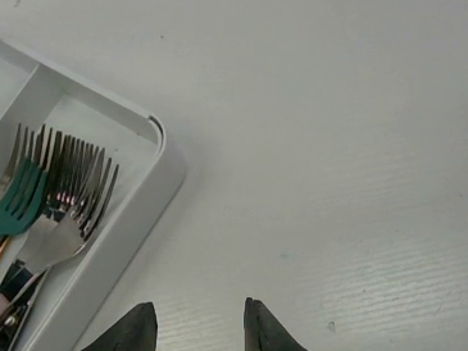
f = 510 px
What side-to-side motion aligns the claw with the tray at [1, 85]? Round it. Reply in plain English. The lateral offset of the tray at [1, 85] from the gripper fingertips is 14 cm left.
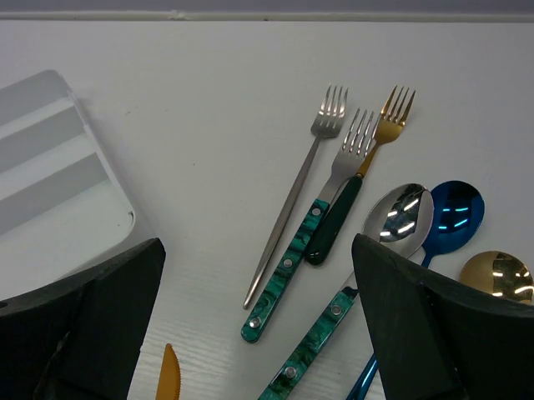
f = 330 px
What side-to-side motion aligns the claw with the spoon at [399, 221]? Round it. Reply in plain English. The lateral offset of the spoon at [399, 221] from the gripper fingertips is 10 cm right.
